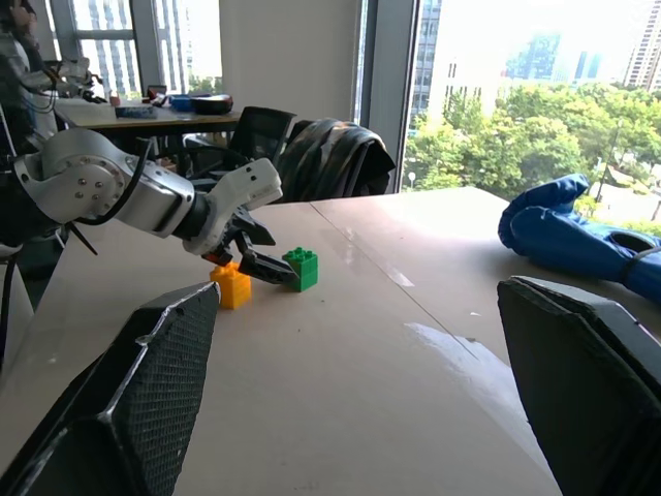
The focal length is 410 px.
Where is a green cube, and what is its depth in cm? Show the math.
Location: (302, 258)
Edge pixels: (297, 248), (308, 287)
Apparent size = sqrt((308 - 297)**2 + (287 - 248)**2) = 41 px
Physical size ~ 4.7 cm
Depth = focal length * physical size / apparent size = 410 * 4.7 / 41 = 47.0 cm
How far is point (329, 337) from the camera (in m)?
0.397
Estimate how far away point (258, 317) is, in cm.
42.3
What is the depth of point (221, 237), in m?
0.414
